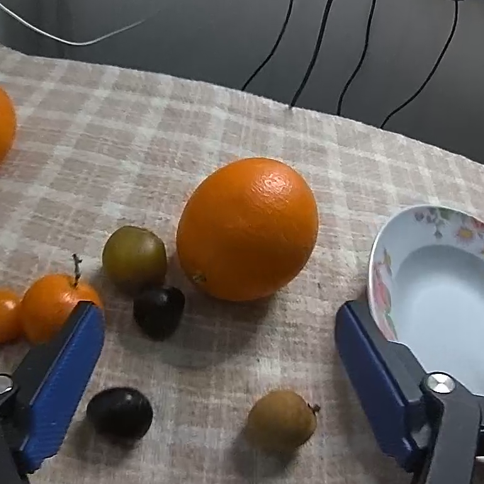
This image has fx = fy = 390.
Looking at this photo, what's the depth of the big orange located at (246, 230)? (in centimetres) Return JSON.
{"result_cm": 16.2}
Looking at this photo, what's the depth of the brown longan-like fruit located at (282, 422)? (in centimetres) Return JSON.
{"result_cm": 13.5}
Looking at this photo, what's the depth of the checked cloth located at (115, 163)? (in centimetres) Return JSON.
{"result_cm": 24.6}
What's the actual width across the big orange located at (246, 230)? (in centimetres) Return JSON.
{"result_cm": 7.1}
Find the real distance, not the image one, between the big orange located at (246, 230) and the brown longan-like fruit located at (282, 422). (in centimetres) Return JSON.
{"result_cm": 8.1}
